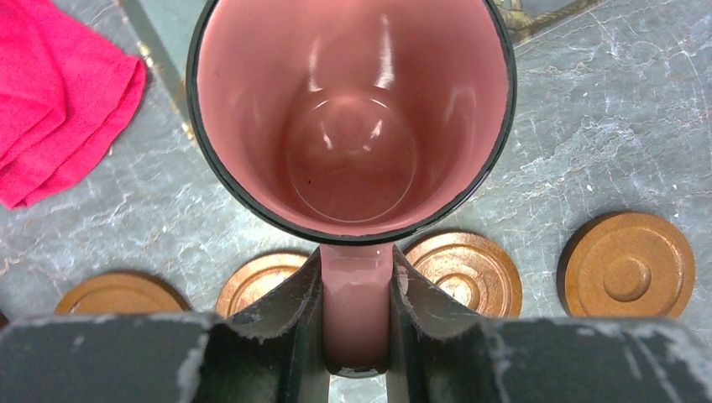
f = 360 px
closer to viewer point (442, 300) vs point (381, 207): Point (442, 300)
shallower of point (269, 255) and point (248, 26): Point (248, 26)
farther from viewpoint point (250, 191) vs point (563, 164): Point (563, 164)
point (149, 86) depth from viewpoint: 27.2 centimeters
